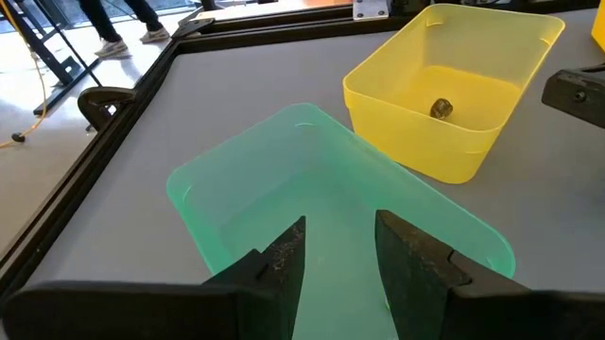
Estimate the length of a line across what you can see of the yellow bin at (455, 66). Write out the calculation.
Physical size ≈ 13.9 cm
Edges: (391, 37), (513, 111)
Size in the image = √((513 − 391)² + (111 − 37)²) = 143 px
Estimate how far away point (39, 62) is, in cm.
251.2
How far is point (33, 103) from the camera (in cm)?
223.0
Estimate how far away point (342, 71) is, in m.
0.387
